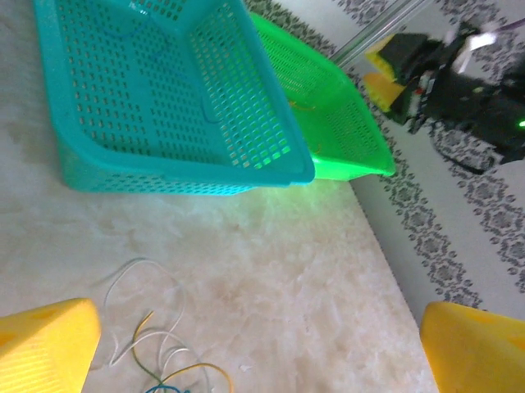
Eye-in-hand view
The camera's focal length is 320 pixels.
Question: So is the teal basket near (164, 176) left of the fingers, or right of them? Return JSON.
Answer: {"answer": "left"}

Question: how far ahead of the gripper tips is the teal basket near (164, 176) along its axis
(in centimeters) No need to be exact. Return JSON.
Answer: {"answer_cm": 13}

